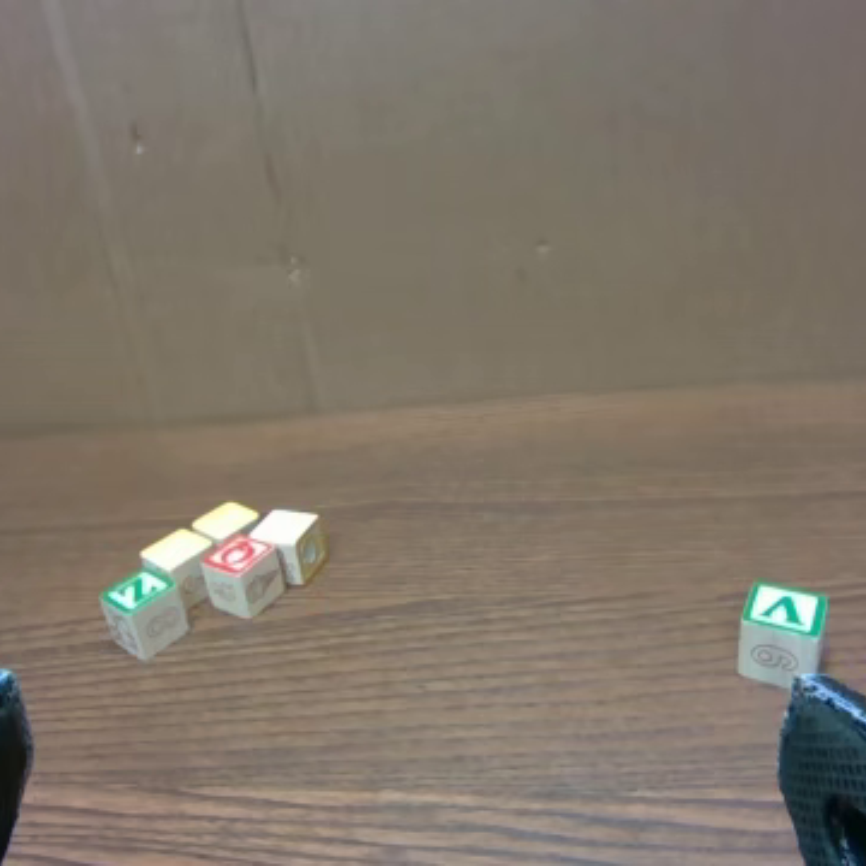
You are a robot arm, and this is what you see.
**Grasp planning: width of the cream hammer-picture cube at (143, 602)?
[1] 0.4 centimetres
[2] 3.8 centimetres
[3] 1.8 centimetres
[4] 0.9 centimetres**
2

